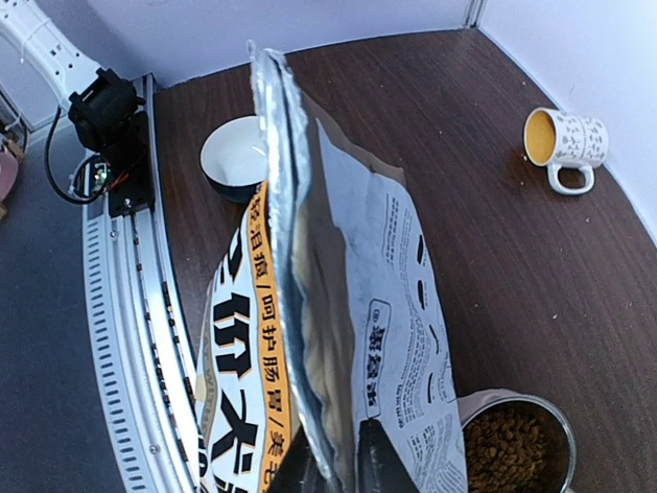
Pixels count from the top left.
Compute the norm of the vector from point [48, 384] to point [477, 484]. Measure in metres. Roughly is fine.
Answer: 0.49 m
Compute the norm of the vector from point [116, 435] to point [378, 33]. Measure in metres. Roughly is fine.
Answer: 0.82 m
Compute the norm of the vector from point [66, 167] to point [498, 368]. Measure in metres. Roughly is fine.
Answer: 0.69 m
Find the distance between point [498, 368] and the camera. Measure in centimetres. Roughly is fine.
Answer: 35 cm
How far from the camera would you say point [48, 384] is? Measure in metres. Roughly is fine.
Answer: 0.32 m
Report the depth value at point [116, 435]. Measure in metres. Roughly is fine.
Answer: 0.31 m
